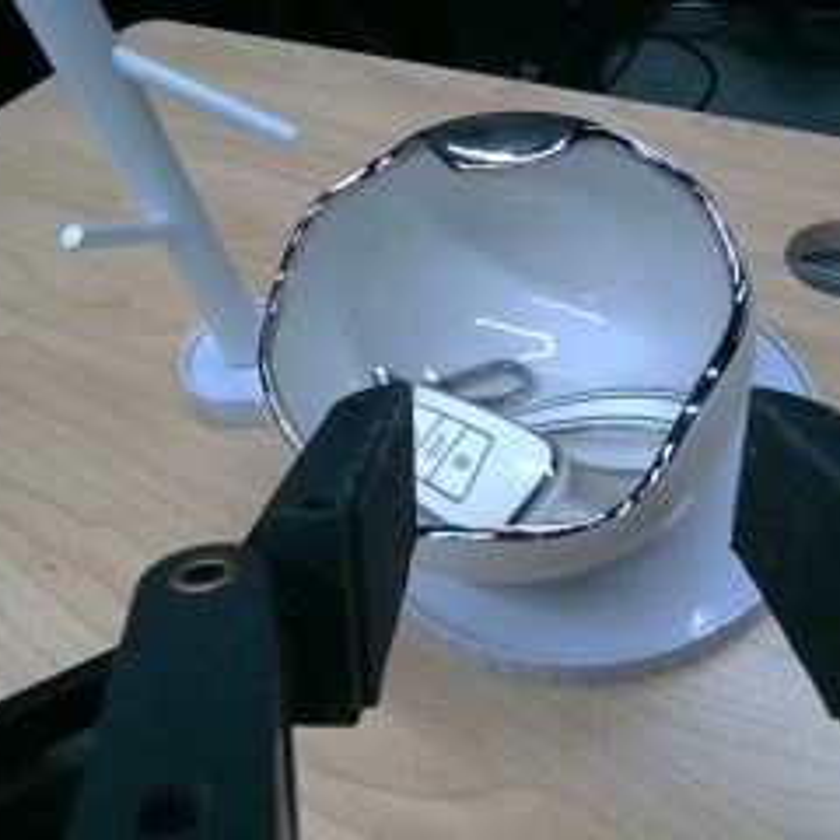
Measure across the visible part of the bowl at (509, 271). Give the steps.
Physical size ~ 13.1 cm
Edges: (348, 176), (687, 496)
Apparent size = sqrt((687 - 348)**2 + (496 - 176)**2) = 466 px
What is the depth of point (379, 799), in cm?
21.6
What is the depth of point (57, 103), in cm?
51.1
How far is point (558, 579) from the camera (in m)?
0.23
